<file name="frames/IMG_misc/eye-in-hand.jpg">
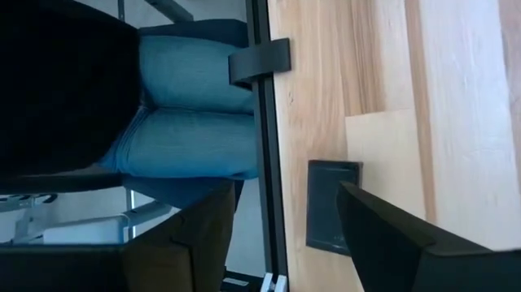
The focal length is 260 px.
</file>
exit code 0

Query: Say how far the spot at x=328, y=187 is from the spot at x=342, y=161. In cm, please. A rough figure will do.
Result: Around 2 centimeters
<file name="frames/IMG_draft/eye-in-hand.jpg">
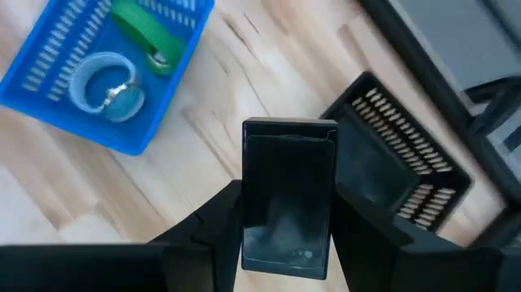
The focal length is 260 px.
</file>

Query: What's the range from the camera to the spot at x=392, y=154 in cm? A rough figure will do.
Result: Around 30 centimeters
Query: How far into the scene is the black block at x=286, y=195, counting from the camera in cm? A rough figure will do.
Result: Around 9 centimeters
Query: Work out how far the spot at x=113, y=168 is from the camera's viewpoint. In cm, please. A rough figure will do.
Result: Around 26 centimeters
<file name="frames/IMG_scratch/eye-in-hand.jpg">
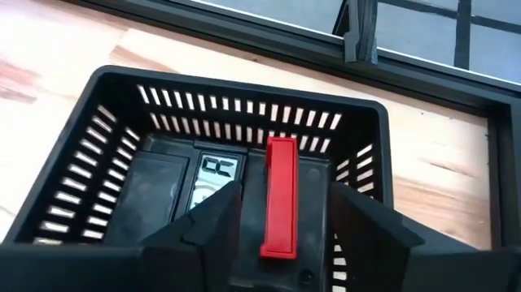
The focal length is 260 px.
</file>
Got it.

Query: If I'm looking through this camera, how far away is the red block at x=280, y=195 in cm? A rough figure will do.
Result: Around 14 centimeters
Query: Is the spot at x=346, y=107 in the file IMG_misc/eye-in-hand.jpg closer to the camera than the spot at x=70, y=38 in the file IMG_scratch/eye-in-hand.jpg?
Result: Yes
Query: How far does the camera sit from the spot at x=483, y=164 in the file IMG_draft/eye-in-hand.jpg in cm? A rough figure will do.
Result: Around 31 centimeters
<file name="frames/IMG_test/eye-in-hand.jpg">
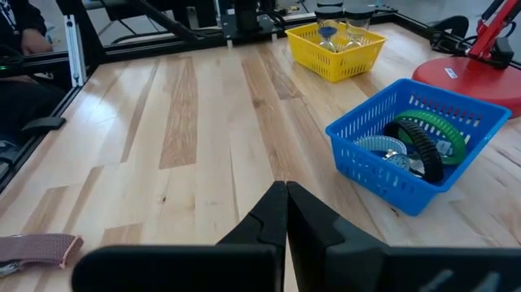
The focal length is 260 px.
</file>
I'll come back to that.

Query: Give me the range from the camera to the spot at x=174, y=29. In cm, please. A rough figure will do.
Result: Around 60 centimeters
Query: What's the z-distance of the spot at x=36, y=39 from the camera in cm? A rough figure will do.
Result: Around 118 centimeters
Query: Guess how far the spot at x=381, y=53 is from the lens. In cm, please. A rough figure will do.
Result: Around 53 centimeters
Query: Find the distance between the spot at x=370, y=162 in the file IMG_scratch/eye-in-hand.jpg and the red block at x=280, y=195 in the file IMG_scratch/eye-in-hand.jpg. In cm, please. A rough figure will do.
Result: Around 5 centimeters
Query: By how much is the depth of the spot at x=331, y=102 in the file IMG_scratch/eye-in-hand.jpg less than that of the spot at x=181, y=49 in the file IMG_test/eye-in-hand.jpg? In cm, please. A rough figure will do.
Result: 49 centimeters
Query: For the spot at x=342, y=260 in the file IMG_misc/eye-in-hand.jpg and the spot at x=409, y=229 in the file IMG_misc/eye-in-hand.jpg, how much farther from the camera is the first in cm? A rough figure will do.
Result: Around 12 centimeters
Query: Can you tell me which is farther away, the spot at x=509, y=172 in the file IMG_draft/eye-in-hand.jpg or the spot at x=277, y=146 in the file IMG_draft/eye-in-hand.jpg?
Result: The spot at x=509, y=172 in the file IMG_draft/eye-in-hand.jpg
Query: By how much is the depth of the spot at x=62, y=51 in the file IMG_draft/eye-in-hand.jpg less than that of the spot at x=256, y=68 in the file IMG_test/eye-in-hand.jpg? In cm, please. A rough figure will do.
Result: 29 centimeters
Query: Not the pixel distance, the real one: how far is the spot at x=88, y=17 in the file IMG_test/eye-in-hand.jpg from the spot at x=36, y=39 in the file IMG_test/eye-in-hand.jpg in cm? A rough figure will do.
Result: Around 90 centimeters
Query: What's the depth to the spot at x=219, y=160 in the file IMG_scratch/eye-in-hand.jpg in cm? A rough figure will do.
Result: Around 17 centimeters
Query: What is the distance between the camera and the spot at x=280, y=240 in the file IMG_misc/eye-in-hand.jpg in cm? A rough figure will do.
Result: Around 21 centimeters
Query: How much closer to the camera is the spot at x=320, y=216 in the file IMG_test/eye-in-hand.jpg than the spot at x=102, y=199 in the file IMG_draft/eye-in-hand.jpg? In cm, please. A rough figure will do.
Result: 18 centimeters
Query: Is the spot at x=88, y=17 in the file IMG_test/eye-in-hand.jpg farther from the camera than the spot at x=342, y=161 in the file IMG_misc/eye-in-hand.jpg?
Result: Yes
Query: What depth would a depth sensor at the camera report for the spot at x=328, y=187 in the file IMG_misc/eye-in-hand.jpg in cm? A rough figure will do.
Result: Around 18 centimeters
